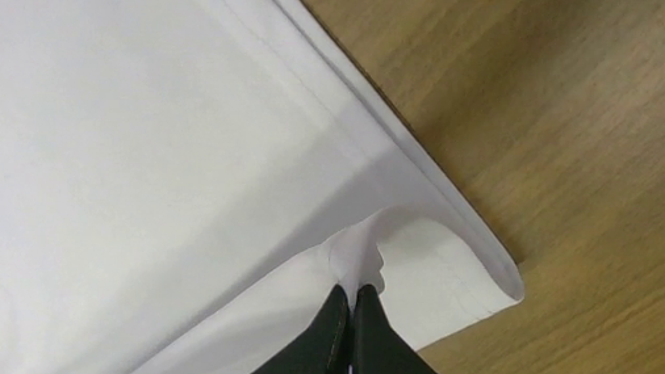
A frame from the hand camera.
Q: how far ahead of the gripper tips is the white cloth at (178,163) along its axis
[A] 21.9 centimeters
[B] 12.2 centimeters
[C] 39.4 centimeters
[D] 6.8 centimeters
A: D
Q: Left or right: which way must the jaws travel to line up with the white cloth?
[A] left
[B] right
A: A
